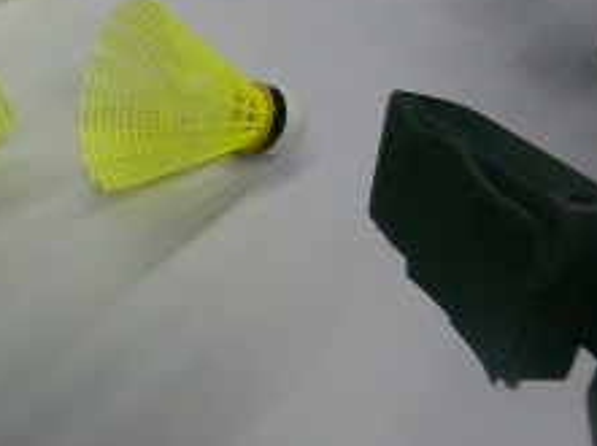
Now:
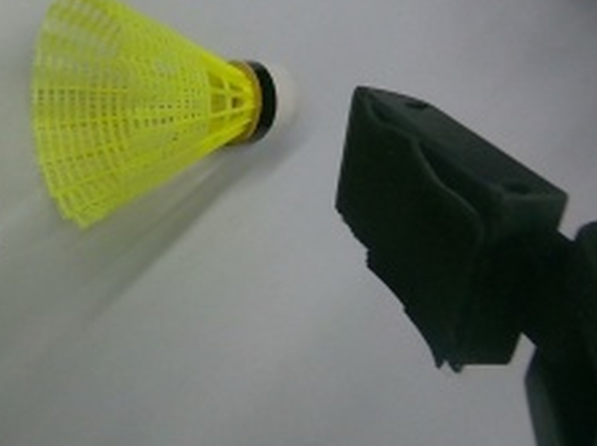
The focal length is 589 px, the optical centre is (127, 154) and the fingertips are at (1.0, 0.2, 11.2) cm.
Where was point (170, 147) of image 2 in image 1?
[190, 142]
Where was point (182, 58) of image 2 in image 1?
[214, 71]
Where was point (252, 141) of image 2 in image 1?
[264, 156]
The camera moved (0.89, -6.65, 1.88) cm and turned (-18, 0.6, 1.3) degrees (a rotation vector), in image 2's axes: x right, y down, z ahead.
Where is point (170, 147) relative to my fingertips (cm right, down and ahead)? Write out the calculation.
Match in image 1: (190, 142)
Lens distortion: small
Without the rotation = (190, 142) rotated by (18, -0.6, -1.3) degrees = (185, -52)
Parallax in y = -52 - 147 = -199 px
Pixels from centre = -52 - 154 = -206 px
Depth = (focal length * move down - pixels from centre * move ahead) / parallax = (589 * (-6.65) - (-206) * 1.88) / (-199) = (-3916.85 - (-387.28)) / (-199) = -3529.57 / (-199) = 17.7 cm
Right of the camera = (x - centre x) * depth / focal length = (170 - 127) * 17.7 / 589 = 1.3 cm
Down from the camera = (y - centre y) * depth / focal length = (147 - 154) * 17.7 / 589 = -0.2 cm
From the fingertips = (right, down, depth) - fingertips = (1.3, -0.2, 17.7) - (1.0, 0.2, 11.2) = (0.3, -0.4, 6.5) cm
If I closed now, would that point be between the fingertips? no
